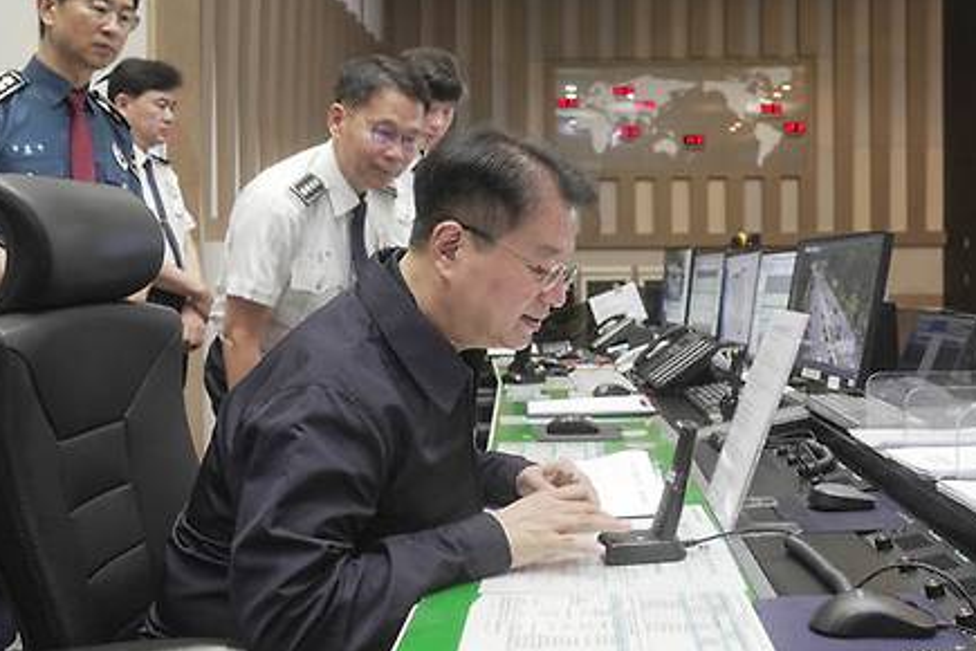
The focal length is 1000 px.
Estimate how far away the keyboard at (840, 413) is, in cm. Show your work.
Edges: (806, 406), (866, 412)
Actual size ~ 11.2 cm
Size in the image = sqrt((866 - 806)**2 + (412 - 406)**2) = 60 px
Distance from the camera = focal length * actual size / size in the image = 1000 * 11.2 / 60 = 186.7 cm
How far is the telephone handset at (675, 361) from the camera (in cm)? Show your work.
Edges: (649, 391), (707, 334)
Actual size ~ 22.4 cm
Size in the image = sqrt((707 - 649)**2 + (391 - 334)**2) = 81 px
Distance from the camera = focal length * actual size / size in the image = 1000 * 22.4 / 81 = 276.5 cm
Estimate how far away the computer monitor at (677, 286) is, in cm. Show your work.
Edges: (679, 247), (673, 325)
Actual size ~ 33.0 cm
Size in the image = sqrt((679 - 673)**2 + (325 - 247)**2) = 78 px
Distance from the camera = focal length * actual size / size in the image = 1000 * 33.0 / 78 = 423.1 cm
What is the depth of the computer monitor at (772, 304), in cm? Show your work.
Edges: (771, 251), (756, 348)
Actual size ~ 23.7 cm
Size in the image = sqrt((771 - 756)**2 + (348 - 251)**2) = 98 px
Distance from the camera = focal length * actual size / size in the image = 1000 * 23.7 / 98 = 241.8 cm
